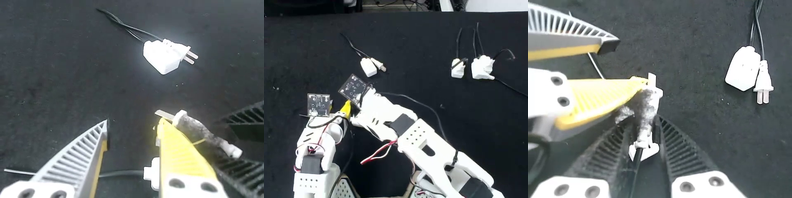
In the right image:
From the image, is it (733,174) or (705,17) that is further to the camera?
(705,17)

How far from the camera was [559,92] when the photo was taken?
89 millimetres

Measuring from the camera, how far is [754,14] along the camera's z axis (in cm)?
27.2

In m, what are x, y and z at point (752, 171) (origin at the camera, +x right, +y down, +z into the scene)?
(0.109, 0.087, 0.216)

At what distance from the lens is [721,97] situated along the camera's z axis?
0.23 m

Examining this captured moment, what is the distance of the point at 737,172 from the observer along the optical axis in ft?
0.70

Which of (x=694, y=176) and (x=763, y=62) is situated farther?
(x=763, y=62)

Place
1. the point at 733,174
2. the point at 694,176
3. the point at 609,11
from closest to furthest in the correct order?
the point at 694,176 → the point at 733,174 → the point at 609,11

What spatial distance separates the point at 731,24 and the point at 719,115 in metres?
0.13

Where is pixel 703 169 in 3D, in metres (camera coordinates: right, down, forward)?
(0.021, 0.032, 0.084)

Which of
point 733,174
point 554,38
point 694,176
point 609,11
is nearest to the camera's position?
point 694,176

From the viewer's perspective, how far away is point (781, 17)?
10.96 inches

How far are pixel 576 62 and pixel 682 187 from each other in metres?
0.19

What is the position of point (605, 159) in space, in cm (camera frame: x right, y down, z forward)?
(-2.5, 3.0, 9.0)

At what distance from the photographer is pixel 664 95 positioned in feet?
0.73

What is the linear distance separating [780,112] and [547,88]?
0.847 feet

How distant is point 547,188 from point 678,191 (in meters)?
0.05

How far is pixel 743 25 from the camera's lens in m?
0.26

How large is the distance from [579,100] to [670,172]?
0.195 ft

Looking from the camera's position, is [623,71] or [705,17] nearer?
[623,71]

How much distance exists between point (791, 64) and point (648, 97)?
0.771 ft

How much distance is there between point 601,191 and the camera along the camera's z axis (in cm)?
6.8

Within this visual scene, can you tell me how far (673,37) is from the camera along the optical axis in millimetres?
244
